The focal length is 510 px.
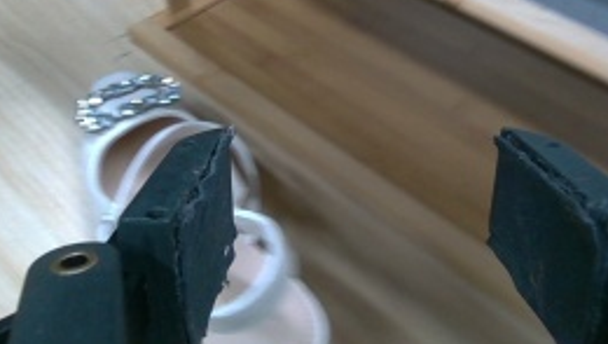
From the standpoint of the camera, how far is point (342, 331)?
10.28 inches

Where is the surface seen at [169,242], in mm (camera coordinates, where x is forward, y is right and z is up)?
(72, -18, -10)

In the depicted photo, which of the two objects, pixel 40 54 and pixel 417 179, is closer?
pixel 417 179

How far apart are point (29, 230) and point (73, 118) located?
8.5 cm

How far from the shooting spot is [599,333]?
0.241 ft

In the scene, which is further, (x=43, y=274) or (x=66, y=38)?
(x=66, y=38)

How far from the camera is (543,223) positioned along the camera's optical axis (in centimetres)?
8.4

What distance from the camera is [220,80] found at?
1.152 feet

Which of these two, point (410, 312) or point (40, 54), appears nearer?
point (410, 312)

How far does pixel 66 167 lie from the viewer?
314mm

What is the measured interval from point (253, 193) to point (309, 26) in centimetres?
16.3

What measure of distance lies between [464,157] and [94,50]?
27.8 centimetres

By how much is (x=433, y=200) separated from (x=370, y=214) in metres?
0.039

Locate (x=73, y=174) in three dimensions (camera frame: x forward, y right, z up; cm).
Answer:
(31.1, -13.9, -0.1)

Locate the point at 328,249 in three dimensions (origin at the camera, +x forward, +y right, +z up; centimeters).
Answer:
(28.8, 1.4, -4.3)

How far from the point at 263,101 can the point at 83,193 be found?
0.124 metres

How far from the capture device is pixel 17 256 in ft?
0.913

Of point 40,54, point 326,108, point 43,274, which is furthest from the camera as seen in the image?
point 40,54

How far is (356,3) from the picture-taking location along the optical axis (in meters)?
0.417

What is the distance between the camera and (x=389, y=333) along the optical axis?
10.27 inches

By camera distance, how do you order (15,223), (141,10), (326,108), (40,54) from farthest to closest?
(141,10), (40,54), (326,108), (15,223)

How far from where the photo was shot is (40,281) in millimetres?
64
